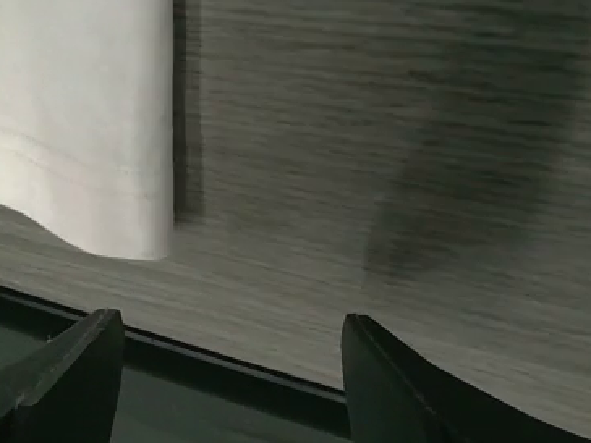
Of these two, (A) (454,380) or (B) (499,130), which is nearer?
(A) (454,380)

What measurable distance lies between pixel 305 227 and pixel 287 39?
45 millimetres

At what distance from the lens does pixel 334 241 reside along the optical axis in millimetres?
153

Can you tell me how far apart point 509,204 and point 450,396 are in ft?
0.170

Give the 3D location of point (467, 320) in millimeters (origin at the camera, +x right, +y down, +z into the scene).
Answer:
(40, 24, 152)

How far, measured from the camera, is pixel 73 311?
0.716 ft

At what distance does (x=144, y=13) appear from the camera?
0.135 m

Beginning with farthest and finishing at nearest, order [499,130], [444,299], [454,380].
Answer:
[444,299] > [499,130] > [454,380]

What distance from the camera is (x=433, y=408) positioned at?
0.090 metres

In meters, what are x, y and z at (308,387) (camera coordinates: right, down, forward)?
(0.004, 0.049, 0.186)

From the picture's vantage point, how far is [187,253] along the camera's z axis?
0.568 feet

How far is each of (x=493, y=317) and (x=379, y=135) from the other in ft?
0.167

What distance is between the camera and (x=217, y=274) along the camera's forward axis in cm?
17.3

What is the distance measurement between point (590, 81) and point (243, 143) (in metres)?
0.071

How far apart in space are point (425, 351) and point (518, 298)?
0.095 feet

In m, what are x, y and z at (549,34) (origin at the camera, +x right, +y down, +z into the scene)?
(0.043, -0.032, 0.114)

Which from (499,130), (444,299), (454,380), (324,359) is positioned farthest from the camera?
(324,359)

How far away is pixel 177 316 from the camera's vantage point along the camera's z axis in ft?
0.619

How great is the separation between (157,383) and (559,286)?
0.131 metres

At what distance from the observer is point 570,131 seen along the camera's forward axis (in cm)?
12.1

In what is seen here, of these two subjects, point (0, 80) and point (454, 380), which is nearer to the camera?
point (454, 380)

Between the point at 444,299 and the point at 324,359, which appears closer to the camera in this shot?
the point at 444,299

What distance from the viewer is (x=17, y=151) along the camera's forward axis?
6.45 inches
